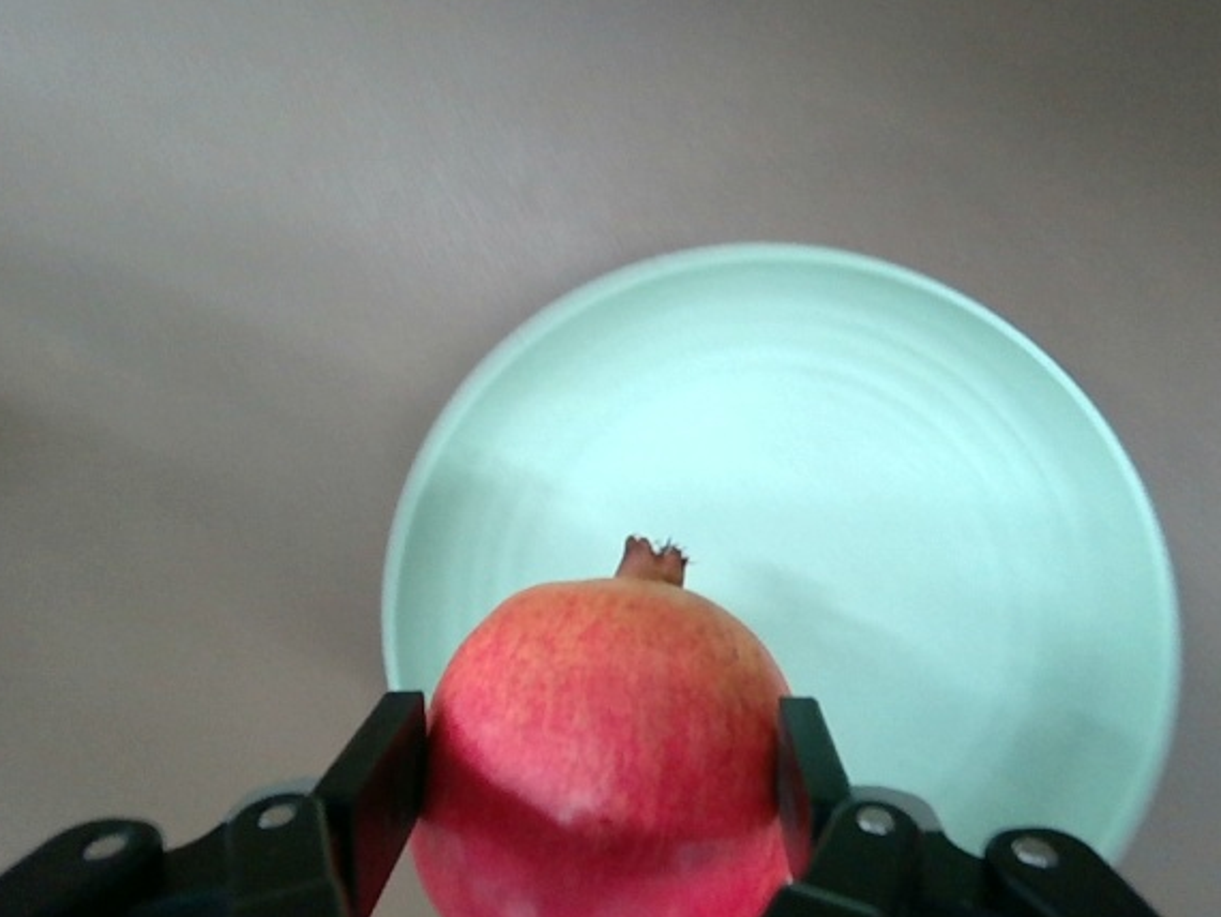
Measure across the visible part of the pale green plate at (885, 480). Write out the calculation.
Actual size ≈ 22.0 cm
Edge pixels: (441, 418), (1177, 626)
Size in the image = √((1177 - 441)² + (626 - 418)²) = 765 px
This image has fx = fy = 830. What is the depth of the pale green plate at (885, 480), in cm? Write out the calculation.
Distance = focal length · actual size / size in the image = 830 · 22.0 / 765 = 23.9 cm
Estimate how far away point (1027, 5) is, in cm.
25.1
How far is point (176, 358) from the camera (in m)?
0.287
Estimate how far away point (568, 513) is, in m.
0.265
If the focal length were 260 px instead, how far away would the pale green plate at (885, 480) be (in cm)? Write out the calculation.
Distance = focal length · actual size / size in the image = 260 · 22.0 / 765 = 7.5 cm
